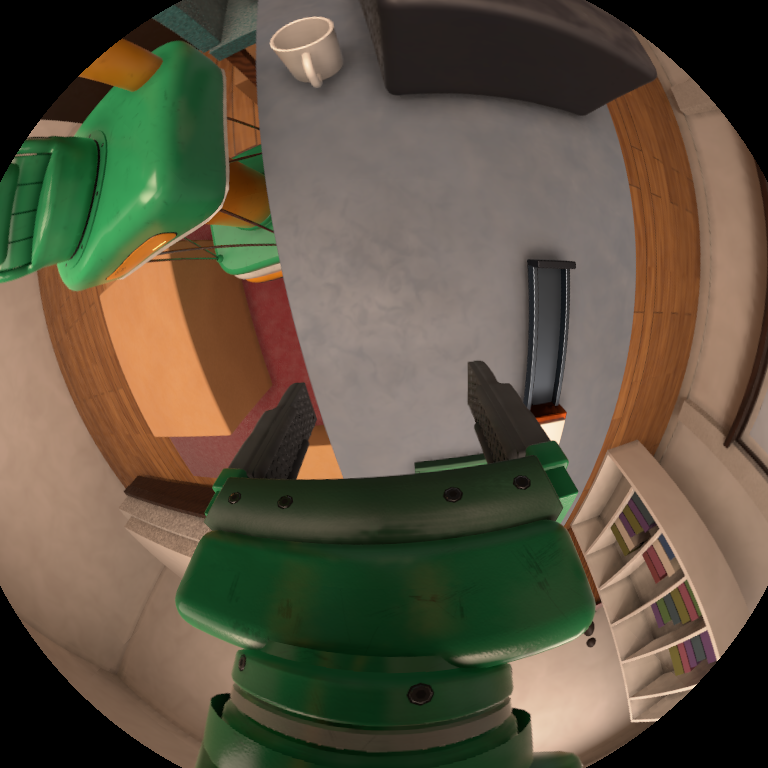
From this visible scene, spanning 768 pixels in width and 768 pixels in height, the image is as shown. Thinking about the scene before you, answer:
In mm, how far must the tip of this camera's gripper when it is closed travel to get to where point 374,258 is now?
212

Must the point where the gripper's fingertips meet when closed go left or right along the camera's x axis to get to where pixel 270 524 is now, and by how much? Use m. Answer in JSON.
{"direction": "left", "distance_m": 0.030}

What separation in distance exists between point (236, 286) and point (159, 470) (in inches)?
80.03

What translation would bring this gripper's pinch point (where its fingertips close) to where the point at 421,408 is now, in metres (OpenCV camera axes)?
(0.054, 0.032, 0.232)

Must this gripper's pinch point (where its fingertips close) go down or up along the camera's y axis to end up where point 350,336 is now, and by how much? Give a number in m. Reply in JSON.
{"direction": "up", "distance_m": 0.068}

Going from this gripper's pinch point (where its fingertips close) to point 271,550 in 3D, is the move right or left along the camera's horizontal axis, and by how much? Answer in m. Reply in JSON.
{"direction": "left", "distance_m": 0.028}

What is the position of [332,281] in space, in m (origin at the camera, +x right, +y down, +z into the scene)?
(-0.065, -0.129, 0.309)

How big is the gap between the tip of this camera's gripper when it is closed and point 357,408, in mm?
243

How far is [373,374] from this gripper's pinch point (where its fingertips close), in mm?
213

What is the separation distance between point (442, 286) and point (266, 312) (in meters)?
0.954

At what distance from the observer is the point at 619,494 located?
4.691 feet

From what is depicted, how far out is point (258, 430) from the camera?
4.37 inches

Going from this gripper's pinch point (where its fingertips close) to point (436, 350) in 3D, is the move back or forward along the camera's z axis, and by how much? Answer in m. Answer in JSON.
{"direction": "forward", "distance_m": 0.191}

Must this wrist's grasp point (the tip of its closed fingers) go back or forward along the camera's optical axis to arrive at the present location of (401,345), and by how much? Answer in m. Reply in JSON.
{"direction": "forward", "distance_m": 0.190}

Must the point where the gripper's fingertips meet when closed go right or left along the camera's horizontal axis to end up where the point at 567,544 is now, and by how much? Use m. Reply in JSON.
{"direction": "right", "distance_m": 0.036}

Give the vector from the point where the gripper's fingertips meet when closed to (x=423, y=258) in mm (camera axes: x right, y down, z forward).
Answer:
(46, -158, 137)

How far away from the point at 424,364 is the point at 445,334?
0.051m

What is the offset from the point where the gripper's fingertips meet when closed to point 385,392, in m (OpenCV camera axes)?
(0.000, 0.007, 0.223)

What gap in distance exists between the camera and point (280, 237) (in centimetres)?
28.2

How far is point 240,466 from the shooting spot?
0.089 meters
